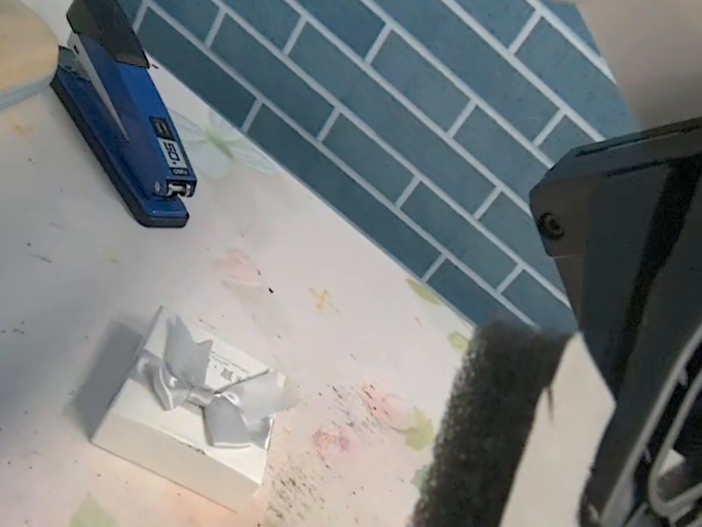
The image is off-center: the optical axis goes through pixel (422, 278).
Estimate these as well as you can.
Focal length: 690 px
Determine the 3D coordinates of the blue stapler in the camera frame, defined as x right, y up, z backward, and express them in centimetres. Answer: (-19.0, 14.5, -43.3)
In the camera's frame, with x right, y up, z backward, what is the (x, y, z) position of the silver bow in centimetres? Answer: (-8.2, -3.6, -33.8)
